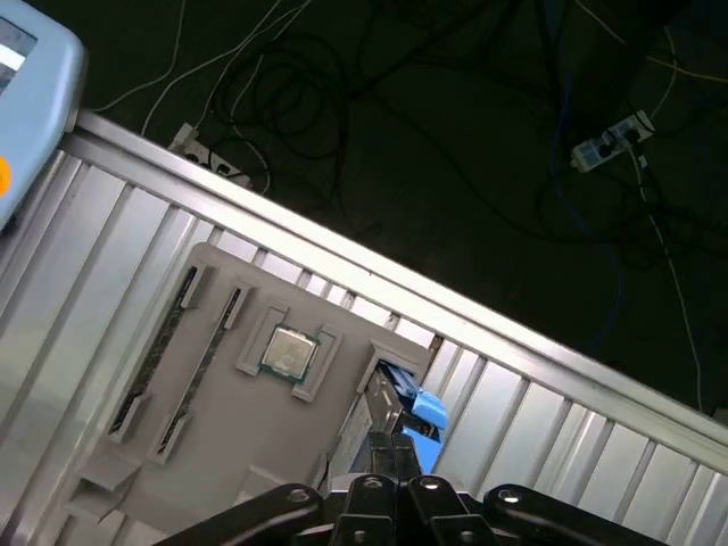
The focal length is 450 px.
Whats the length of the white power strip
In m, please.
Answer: 0.245
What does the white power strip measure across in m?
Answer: 0.077
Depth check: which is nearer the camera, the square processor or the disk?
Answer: disk
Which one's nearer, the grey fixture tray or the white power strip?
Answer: grey fixture tray
